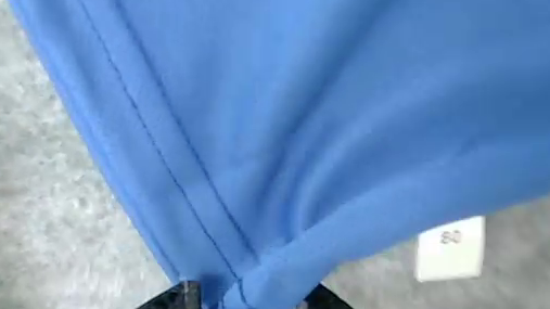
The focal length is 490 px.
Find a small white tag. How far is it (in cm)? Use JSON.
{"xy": [451, 246], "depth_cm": 13.1}
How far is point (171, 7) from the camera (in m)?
0.110
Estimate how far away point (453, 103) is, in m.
0.113
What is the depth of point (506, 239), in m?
0.130
